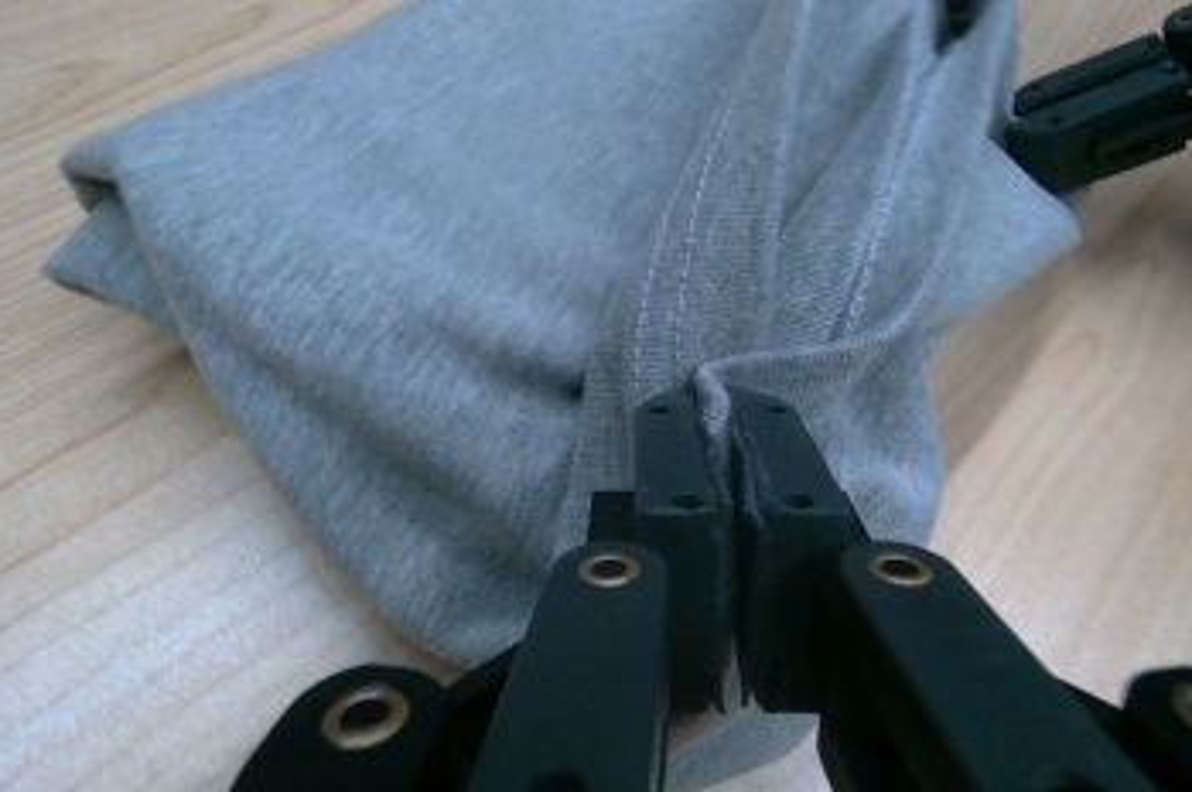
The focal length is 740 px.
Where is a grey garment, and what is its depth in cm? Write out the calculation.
Position in the image: (548, 209)
Opposite edges: (216, 393), (1021, 176)
Size in the image = √((1021 − 216)² + (393 − 176)²) = 834 px
Physical size ≈ 19.2 cm
Depth = focal length × physical size / size in the image = 740 × 19.2 / 834 = 17.0 cm
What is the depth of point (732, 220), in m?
0.140
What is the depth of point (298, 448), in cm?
12.4
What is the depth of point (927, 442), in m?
0.136
